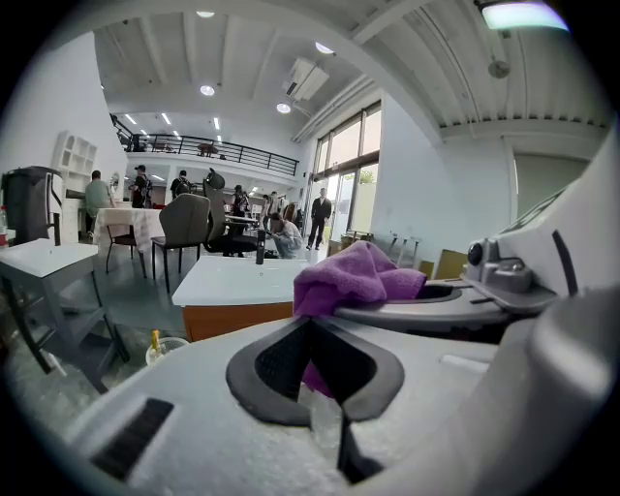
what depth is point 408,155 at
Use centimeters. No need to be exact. 220 centimeters from the camera.
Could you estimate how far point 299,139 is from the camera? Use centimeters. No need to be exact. 558 centimeters from the camera.
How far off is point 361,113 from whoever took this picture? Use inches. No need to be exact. I'd say 135 inches.
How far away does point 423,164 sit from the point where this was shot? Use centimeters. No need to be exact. It's roughly 196 centimeters from the lens.
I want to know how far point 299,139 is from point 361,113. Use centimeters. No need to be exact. Around 300 centimeters, point to point.
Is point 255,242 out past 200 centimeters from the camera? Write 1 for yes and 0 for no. 0
